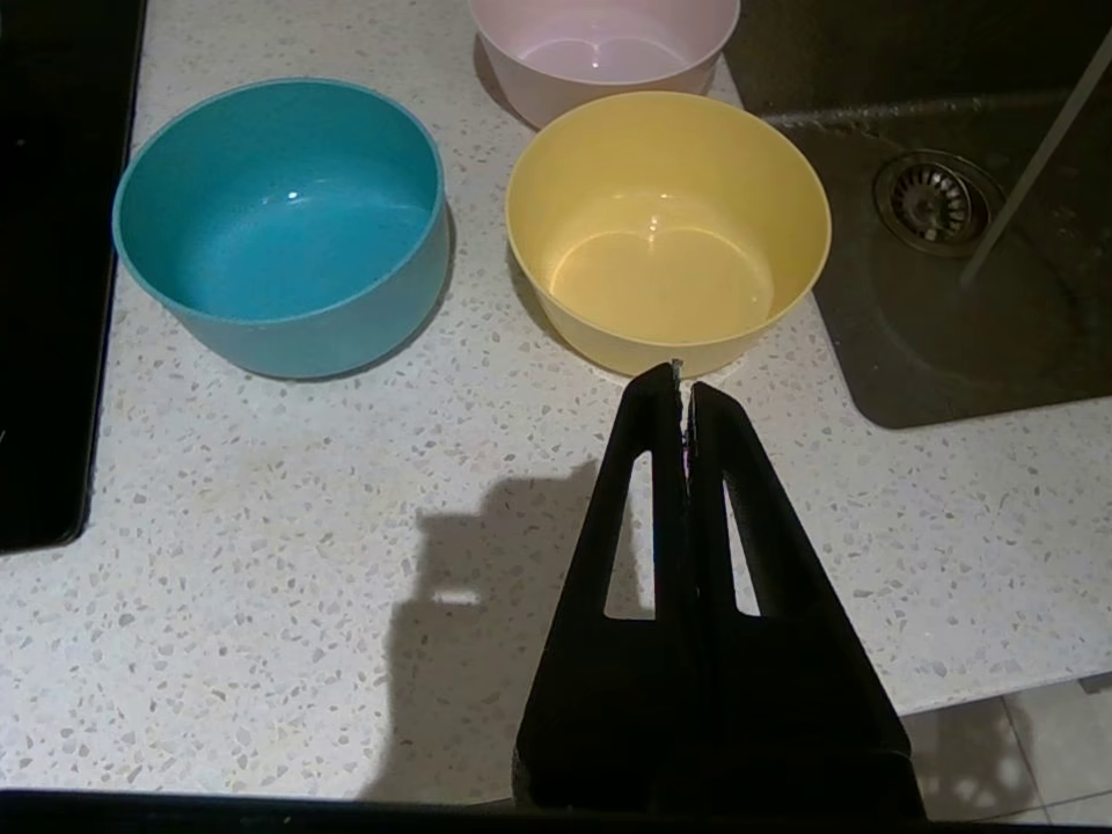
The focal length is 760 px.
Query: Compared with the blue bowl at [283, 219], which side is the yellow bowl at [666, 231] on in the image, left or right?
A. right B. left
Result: A. right
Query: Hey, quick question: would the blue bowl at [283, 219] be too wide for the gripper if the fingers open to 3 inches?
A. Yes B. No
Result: A. Yes
